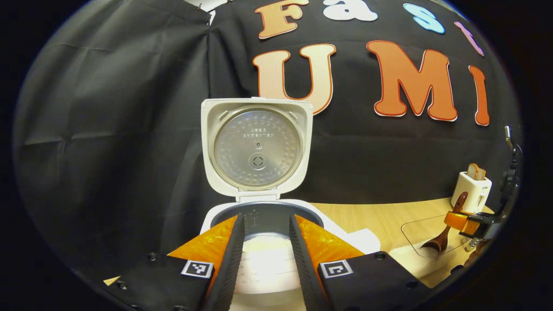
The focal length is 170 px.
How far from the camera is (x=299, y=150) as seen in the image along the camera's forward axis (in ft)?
1.322

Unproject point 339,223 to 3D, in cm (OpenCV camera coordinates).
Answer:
(22.0, 26.9, 52.3)

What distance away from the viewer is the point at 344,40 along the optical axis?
0.453 m

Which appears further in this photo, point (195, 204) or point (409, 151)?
point (195, 204)

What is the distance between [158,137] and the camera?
0.571 m

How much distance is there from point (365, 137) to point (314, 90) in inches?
10.19

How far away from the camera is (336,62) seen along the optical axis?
1.612ft

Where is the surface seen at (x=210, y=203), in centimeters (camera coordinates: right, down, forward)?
(-31.8, 26.9, 76.1)

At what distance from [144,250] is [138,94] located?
2.420 ft

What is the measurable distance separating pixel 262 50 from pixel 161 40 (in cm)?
51.0

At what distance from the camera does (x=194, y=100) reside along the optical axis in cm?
71.8

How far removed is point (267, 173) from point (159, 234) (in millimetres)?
591

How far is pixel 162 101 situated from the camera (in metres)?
0.571

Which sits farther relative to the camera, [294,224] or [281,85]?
[281,85]

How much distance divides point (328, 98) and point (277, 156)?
0.322m

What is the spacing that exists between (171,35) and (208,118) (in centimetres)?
74.7

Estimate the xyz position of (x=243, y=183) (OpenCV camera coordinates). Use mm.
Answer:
(-79, 76, 402)

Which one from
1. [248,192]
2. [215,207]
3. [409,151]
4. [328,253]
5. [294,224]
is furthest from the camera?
[409,151]

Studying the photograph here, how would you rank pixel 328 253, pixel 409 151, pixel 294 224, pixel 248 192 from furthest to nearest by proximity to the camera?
pixel 409 151 → pixel 248 192 → pixel 294 224 → pixel 328 253

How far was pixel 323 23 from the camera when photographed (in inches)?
18.46

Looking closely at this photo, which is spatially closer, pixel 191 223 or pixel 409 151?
pixel 409 151

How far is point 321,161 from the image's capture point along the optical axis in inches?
24.62

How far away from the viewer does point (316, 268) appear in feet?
0.241
